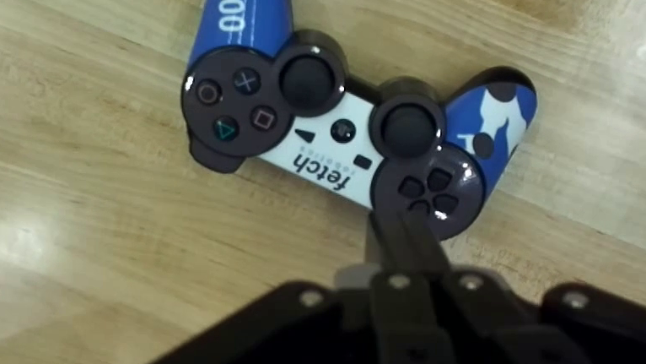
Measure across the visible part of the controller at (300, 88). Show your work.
Actual size ≈ 13.9 cm
Edge pixels: (196, 37), (494, 183)
Apparent size = √((494 − 196)² + (183 − 37)²) = 332 px
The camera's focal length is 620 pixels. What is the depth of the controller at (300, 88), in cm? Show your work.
Distance = focal length × actual size / apparent size = 620 × 13.9 / 332 = 26.0 cm
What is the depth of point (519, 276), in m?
0.321
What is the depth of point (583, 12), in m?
0.283
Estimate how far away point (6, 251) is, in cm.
33.2
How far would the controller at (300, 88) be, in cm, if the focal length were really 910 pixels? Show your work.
Distance = focal length × actual size / apparent size = 910 × 13.9 / 332 = 38.1 cm
